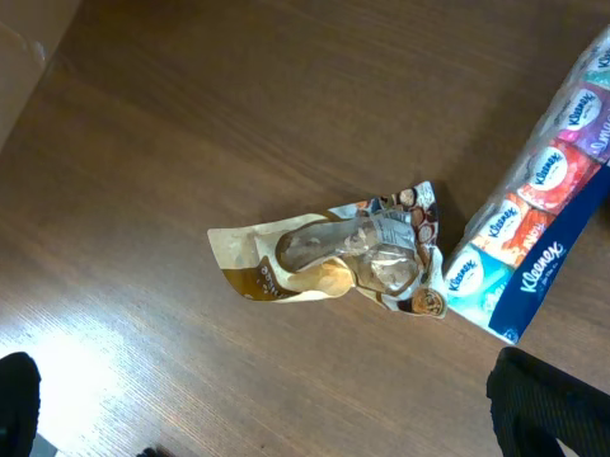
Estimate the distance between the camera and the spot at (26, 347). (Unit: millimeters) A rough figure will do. Approximately 462mm
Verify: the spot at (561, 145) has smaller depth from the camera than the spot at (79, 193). Yep
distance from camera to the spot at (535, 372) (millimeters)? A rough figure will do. Approximately 80mm
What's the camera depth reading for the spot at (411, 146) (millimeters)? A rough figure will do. Approximately 422mm
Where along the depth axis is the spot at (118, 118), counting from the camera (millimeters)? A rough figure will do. Approximately 484mm
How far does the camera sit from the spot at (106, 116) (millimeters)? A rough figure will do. Approximately 488mm
